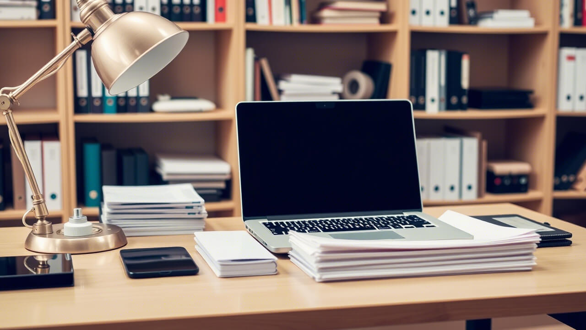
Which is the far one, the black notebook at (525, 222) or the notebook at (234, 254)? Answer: The black notebook.
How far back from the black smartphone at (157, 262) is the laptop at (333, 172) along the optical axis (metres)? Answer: 0.24 m.
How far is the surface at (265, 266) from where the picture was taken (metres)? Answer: 1.49 m.
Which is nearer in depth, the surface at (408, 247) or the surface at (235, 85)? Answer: The surface at (408, 247).
